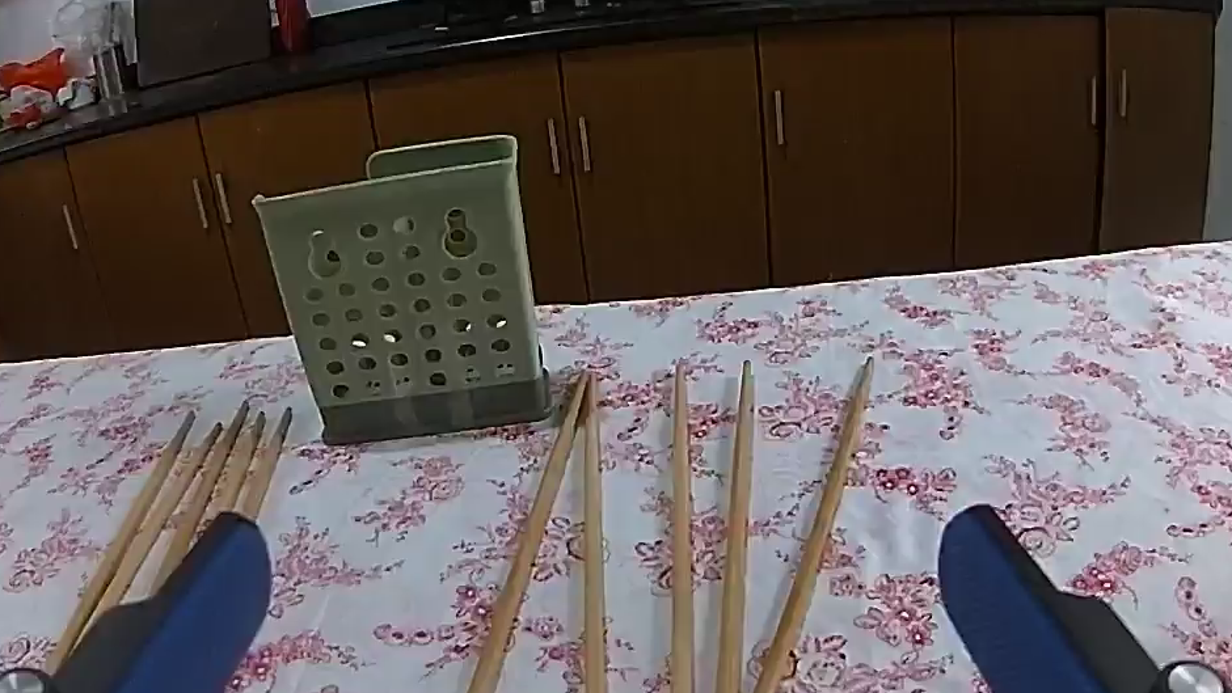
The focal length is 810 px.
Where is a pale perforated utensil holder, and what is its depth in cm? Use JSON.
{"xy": [404, 273], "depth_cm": 38.1}
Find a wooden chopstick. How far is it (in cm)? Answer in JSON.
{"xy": [506, 609], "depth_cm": 28.3}
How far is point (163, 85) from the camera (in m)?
1.86
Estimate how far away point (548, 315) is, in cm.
54.0
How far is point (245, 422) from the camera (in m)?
0.44
